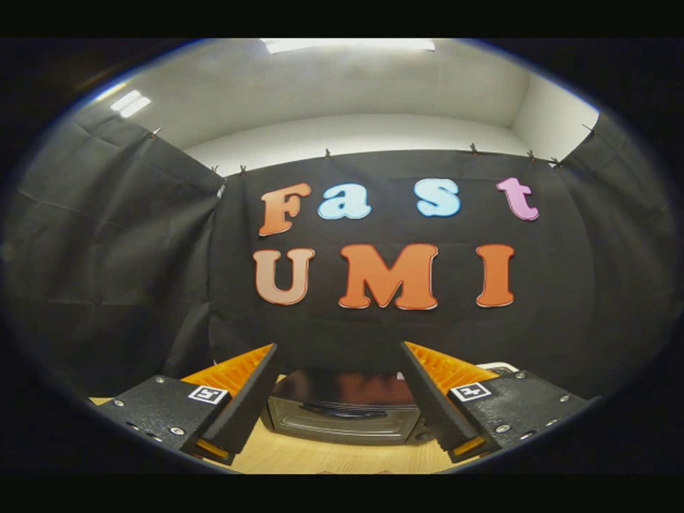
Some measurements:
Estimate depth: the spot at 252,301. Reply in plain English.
42.7 inches or so.
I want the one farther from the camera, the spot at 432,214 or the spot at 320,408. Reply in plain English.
The spot at 432,214.
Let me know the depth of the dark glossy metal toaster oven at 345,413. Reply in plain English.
I'd say 15.0 inches.
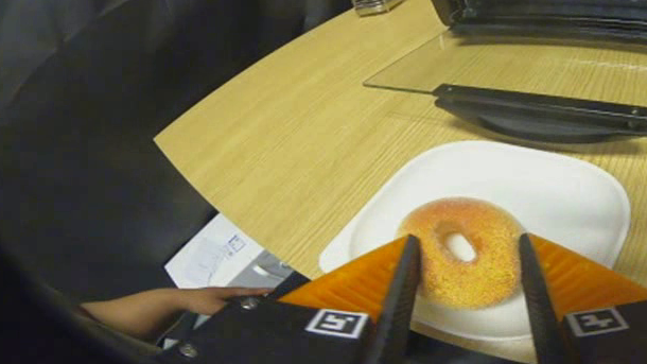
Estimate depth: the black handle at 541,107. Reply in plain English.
7.2 inches or so.
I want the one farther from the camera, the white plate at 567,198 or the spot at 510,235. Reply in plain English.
The white plate at 567,198.
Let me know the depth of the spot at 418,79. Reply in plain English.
I'd say 14.0 inches.
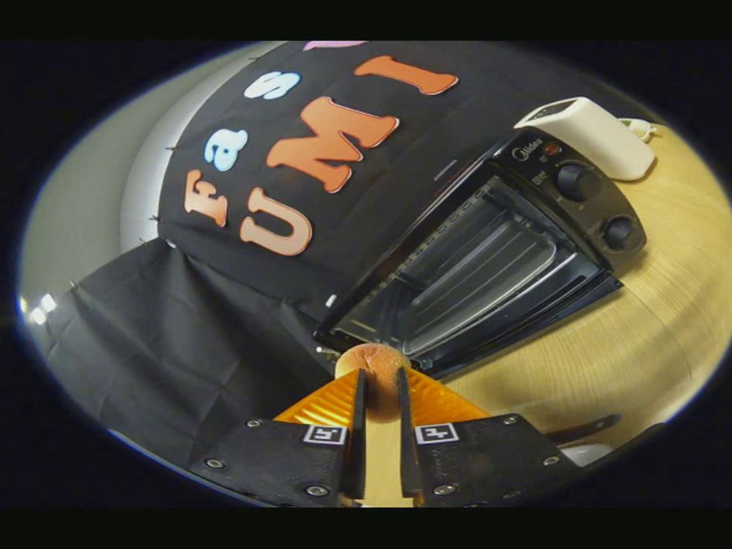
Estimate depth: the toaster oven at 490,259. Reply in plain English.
12.0 inches or so.
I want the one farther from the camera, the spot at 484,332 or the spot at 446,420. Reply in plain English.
The spot at 484,332.
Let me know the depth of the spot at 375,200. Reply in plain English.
I'd say 31.5 inches.
